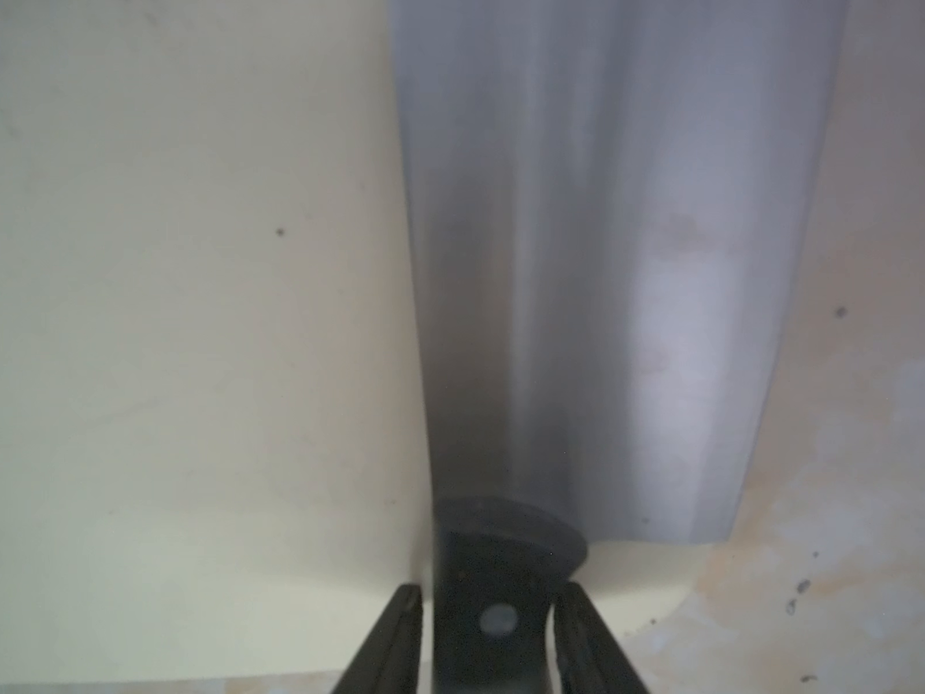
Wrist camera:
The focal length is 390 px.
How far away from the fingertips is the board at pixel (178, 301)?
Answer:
0.087 m
